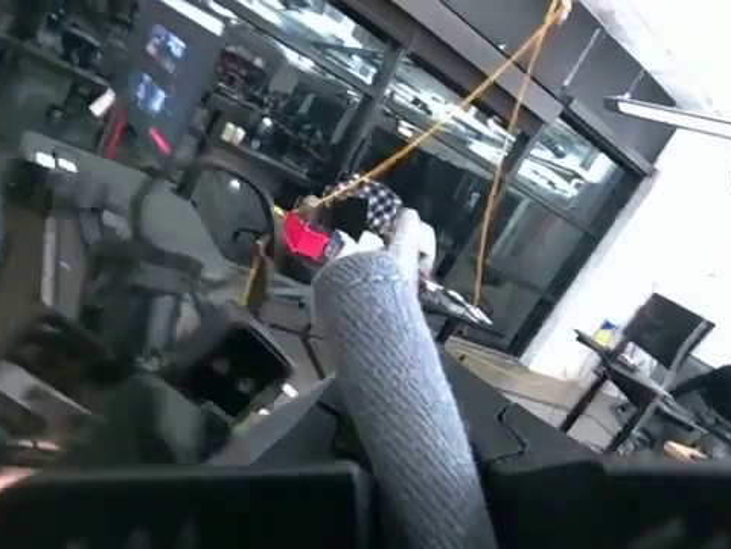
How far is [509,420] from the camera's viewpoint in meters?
0.068

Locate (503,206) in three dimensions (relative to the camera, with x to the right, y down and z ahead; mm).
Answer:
(1259, -620, 4522)

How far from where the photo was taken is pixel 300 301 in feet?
12.981

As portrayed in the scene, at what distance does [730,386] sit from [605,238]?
6.739 ft

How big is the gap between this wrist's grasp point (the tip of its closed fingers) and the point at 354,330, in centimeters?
4.6

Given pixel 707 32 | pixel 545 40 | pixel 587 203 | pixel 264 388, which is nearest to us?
pixel 264 388

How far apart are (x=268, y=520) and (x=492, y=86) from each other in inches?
166.57

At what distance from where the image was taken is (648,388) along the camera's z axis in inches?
126.17

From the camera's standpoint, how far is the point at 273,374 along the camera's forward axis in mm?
240

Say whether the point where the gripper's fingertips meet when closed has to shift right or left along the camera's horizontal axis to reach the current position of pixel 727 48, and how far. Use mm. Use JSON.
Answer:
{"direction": "right", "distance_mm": 2378}

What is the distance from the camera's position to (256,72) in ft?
11.705

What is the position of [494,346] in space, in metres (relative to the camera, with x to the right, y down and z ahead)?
(1.338, 0.753, 5.145)

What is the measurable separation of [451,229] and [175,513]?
455.8 cm

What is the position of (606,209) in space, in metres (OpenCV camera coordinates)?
(2.363, -0.634, 4.840)

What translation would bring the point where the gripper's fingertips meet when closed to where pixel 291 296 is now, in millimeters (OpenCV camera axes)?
(-599, 158, 3819)

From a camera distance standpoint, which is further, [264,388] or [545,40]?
[545,40]

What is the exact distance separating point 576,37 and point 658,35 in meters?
0.565

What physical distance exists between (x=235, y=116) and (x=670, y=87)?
3548 mm

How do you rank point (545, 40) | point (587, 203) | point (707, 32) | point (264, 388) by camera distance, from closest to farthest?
point (264, 388) < point (707, 32) < point (545, 40) < point (587, 203)

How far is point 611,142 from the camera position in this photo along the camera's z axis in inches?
171.62

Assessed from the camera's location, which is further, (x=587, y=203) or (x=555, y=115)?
(x=587, y=203)

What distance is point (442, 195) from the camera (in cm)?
433.7

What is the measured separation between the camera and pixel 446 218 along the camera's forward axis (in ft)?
14.581

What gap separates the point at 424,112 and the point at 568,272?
2306mm

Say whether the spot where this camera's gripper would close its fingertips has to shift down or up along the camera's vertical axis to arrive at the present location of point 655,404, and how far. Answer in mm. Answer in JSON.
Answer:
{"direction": "down", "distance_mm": 806}

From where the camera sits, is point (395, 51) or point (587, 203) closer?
point (395, 51)

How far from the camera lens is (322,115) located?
12.503 feet
